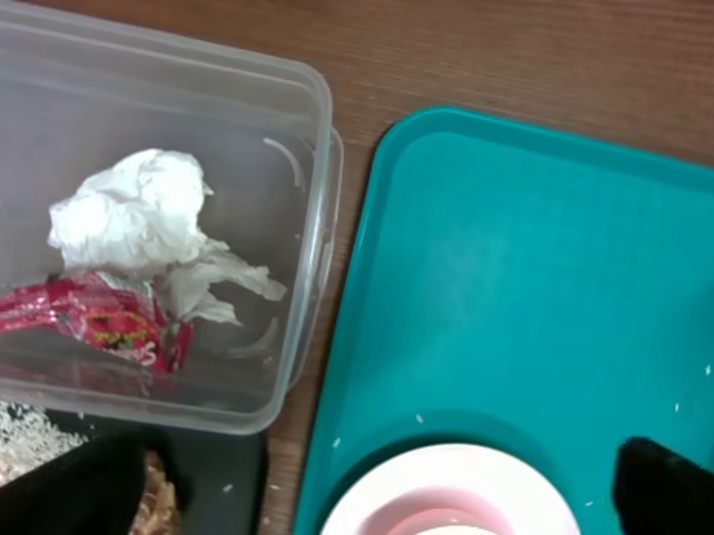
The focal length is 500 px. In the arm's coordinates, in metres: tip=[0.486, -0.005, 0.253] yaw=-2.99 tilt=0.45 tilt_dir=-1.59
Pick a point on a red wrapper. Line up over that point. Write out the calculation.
Red wrapper: pixel (80, 315)
Where the gripper would land: (348, 324)
Offset right in the picture ≈ -0.158 m
Offset up in the picture ≈ 0.009 m
Picture right, in the arm's axes = (cos(yaw), sin(yaw)) = (cos(-2.99), sin(-2.99)) = (-0.989, -0.151)
Picture up, in the arm's axes = (-sin(yaw), cos(yaw)) = (0.151, -0.989)
Move = offset right × picture right + offset up × picture up = -0.158 × (-0.989, -0.151) + 0.009 × (0.151, -0.989) = (0.158, 0.015) m
New position = tip + move = (0.486, -0.005) + (0.158, 0.015) = (0.644, 0.010) m
Length of the move = √(0.158² + 0.015²) = 0.159 m
Lined up before the move (within 0.02 m)? 0.159 ≥ 0.02, so no
